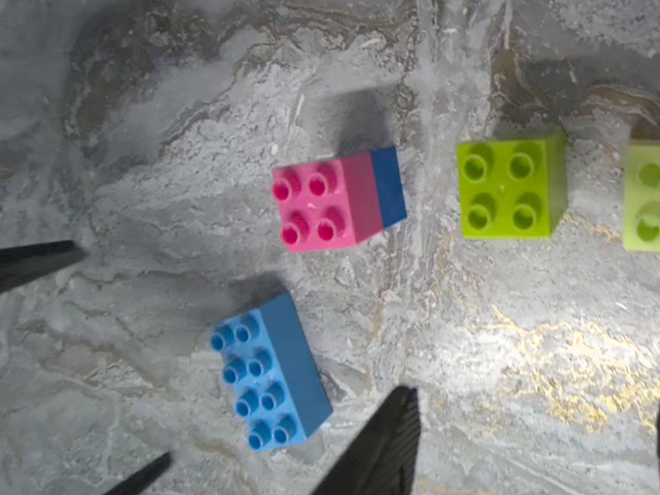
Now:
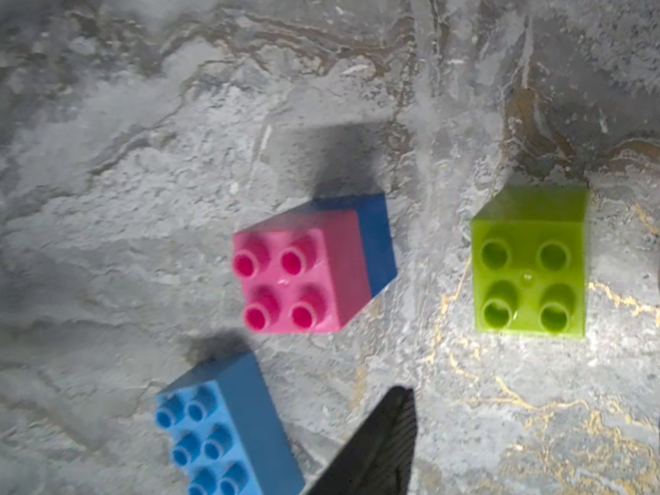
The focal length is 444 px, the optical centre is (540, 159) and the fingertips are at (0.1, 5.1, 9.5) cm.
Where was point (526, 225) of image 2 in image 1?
[499, 144]
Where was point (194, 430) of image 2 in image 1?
[241, 354]
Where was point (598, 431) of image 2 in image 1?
[581, 351]
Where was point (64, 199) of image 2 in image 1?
[141, 167]
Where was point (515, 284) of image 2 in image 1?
[493, 195]
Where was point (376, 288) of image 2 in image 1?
[387, 220]
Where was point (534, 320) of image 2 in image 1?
[508, 222]
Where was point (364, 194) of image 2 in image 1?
[378, 148]
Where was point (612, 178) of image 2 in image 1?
[582, 121]
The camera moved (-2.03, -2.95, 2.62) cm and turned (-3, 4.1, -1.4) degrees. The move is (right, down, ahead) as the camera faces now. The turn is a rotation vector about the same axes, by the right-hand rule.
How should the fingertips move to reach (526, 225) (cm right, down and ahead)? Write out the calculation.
Same point in image 1: (499, 144)
Lens distortion: small
Corrected for the turn = (499, 144) rotated by (3, -4.1, 1.4) degrees = (467, 119)
Disparity in y = 119 - 225 = -106 px
Pixels from centre = 119 - 159 = -40 px
Depth = (focal length · move down - pixels from centre · move ahead) / disparity = (444 · (-2.95) - (-40) · 2.62) / (-106) = (-1309.8 - (-104.8)) / (-106) = -1205 / (-106) = 11.4 cm
Right of the camera ≈ -0.4 cm
Down from the camera ≈ 1.5 cm
Offset = (right, down, depth) - fingertips = (-0.4, 1.5, 11.4) - (0.1, 5.1, 9.5) = (-0.5, -3.6, 1.9) cm
Between the fingers? no
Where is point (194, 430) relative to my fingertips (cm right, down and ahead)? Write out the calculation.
Same point in image 1: (241, 354)
Lens distortion: small
Corrected for the turn = (241, 354) rotated by (3, -4.1, 1.4) degrees = (195, 328)
Disparity in y = 328 - 430 = -102 px
Pixels from centre = 328 - 159 = 169 px
Depth = (focal length · move down - pixels from centre · move ahead) / disparity = (444 · (-2.95) - 169 · 2.62) / (-102) = (-1309.8 - 442.78) / (-102) = -1752.58 / (-102) = 17.2 cm
Right of the camera ≈ -13.4 cm
Down from the camera ≈ 9.8 cm
Offset = (right, down, depth) - fingertips = (-13.4, 9.8, 17.2) - (0.1, 5.1, 9.5) = (-13.5, 4.7, 7.7) cm
Between the fingers? no
